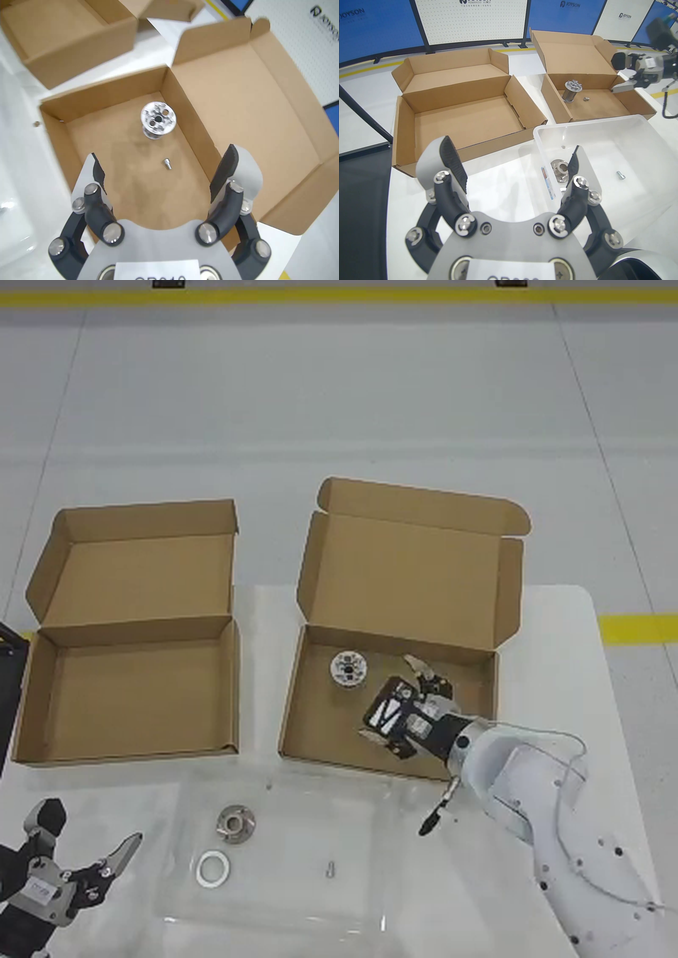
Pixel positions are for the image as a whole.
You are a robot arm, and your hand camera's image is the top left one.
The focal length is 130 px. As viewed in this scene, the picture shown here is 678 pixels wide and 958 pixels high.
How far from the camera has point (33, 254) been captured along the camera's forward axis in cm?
17.0

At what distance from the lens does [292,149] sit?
0.743 ft

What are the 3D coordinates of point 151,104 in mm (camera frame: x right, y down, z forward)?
(-24, -55, 211)

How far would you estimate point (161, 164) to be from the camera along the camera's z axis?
0.252m

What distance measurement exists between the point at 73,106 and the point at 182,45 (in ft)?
0.675

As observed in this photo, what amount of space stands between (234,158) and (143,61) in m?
0.306

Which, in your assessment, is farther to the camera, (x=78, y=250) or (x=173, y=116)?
(x=173, y=116)

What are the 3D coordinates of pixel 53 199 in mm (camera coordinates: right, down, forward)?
(-178, 98, 197)

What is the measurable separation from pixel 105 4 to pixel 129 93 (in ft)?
0.810

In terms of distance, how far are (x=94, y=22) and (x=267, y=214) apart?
55.1 cm

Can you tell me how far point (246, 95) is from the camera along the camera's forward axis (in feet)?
0.769

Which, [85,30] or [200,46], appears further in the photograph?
[85,30]

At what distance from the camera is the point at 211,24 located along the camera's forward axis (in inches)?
7.88

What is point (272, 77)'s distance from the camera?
23.8 cm

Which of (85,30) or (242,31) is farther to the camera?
(85,30)

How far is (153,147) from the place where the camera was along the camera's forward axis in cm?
25.7

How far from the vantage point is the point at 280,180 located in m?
0.215
